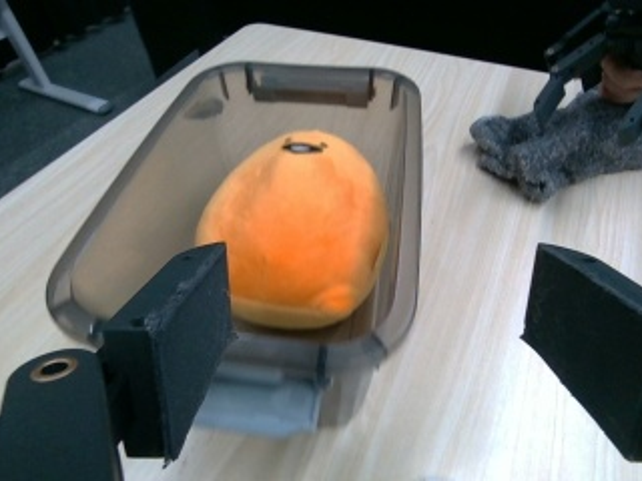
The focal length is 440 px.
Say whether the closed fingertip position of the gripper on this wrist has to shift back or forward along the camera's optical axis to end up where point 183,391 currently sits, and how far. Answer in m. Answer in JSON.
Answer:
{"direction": "back", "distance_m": 0.038}

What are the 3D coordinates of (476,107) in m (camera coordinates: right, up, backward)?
(0.186, 0.159, -0.510)

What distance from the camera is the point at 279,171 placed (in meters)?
0.266

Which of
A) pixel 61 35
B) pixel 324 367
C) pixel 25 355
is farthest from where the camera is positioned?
pixel 61 35

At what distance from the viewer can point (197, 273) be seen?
3.28 inches

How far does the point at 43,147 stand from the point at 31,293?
1.599 m

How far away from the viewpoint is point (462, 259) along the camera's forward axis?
1.173 feet

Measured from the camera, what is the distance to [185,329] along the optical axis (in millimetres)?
76

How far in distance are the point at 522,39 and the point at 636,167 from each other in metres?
0.873

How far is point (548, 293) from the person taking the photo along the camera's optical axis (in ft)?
0.297

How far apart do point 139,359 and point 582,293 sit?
0.078 m

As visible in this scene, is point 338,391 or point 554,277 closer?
point 554,277

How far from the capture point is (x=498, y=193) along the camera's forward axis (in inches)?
16.11

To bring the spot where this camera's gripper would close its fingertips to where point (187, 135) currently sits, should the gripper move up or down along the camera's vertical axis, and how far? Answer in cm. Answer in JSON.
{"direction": "up", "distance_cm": 8.0}

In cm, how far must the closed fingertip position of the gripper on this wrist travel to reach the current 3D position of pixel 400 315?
6.9

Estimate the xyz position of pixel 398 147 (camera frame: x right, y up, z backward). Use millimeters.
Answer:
(55, 67, -309)

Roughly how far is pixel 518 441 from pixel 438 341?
0.080 m

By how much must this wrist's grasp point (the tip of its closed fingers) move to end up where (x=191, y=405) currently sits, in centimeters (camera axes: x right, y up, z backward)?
(-3.8, -2.2, 3.4)

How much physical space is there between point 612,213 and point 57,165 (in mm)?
555

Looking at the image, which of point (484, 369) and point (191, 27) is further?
point (191, 27)

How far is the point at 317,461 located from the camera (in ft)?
0.855

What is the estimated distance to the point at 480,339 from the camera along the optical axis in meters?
0.308

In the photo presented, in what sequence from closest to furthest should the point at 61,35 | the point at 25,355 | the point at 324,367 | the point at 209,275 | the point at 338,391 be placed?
the point at 209,275 → the point at 324,367 → the point at 338,391 → the point at 25,355 → the point at 61,35

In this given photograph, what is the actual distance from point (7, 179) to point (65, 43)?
43.69 inches

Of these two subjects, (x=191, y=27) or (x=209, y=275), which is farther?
(x=191, y=27)

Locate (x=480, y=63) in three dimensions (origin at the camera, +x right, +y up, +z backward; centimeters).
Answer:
(21.8, 24.2, -58.2)

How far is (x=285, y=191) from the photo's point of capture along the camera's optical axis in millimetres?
259
